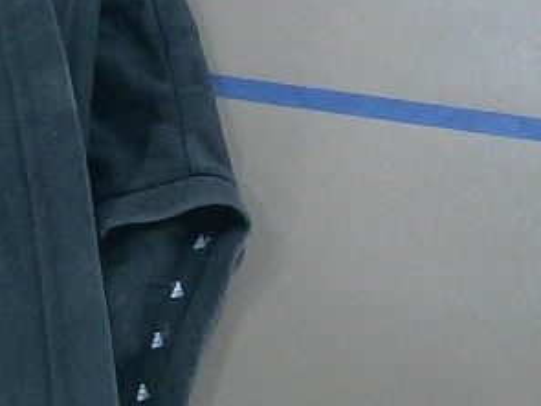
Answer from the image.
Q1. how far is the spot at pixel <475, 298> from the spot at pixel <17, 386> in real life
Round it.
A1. ~17 centimeters.

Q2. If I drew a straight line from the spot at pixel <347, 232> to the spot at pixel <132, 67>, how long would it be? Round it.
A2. ~11 centimeters.

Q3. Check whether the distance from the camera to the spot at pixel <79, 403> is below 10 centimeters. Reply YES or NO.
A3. NO.

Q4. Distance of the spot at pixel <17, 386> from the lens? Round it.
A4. ~32 centimeters.

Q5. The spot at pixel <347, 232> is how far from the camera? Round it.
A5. ~33 centimeters.

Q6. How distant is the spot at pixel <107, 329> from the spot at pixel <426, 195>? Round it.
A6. ~13 centimeters.

